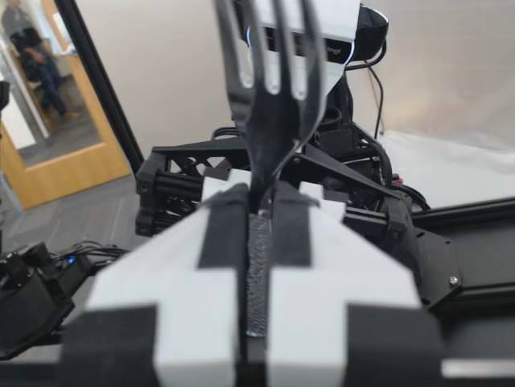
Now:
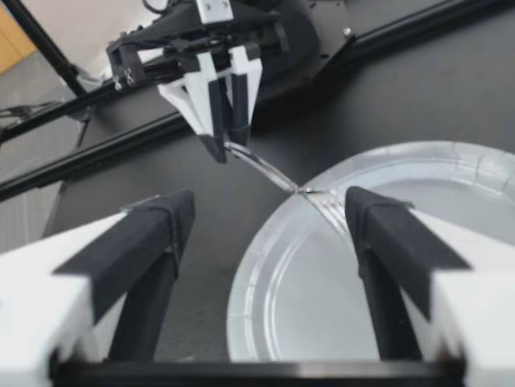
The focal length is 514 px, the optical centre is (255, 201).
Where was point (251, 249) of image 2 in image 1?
out of view
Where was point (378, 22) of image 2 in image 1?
[490, 274]
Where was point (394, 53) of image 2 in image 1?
[504, 319]
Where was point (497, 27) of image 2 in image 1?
out of view
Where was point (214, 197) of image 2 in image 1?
out of view
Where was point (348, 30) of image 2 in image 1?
[455, 279]
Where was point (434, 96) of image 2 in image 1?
out of view
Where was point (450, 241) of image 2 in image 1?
on the gripper
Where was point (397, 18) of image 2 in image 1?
[511, 279]
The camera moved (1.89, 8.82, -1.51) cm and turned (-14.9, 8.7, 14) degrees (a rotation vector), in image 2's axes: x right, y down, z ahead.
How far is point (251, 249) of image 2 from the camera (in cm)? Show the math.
Same point in image 1: out of view, so can't triangulate
Depth by eye ≈ 43.4 cm
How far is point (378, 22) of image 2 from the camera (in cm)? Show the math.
Same point in image 1: (490, 274)
Lens distortion: small
With the camera's turn undone = (490, 274) rotated by (14.9, -8.7, -14) degrees = (397, 93)
Parallax in y = 93 - 22 = 71 px
Pixels from centre = 93 - 201 = -108 px
Depth = (focal length × move down - pixels from centre × move ahead) / parallax = (514 × 8.82 - (-108) × (-1.51)) / 71 = (4533.48 - 163.08) / 71 = 4370.4 / 71 = 61.6 cm
